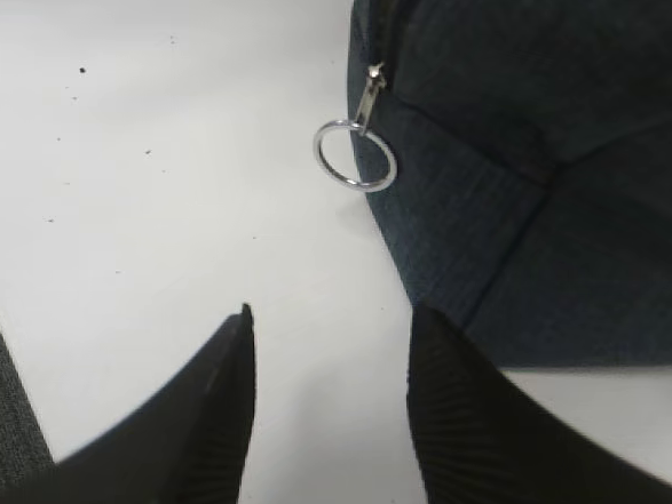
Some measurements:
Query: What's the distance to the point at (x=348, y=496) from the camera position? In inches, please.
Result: 7.6 inches
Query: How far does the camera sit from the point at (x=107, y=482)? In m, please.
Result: 0.066 metres
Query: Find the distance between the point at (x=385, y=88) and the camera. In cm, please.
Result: 16.1 centimetres
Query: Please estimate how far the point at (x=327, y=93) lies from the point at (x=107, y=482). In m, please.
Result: 0.241 metres
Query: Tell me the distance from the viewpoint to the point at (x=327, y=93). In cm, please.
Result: 28.1 centimetres
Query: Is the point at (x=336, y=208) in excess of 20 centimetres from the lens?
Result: yes
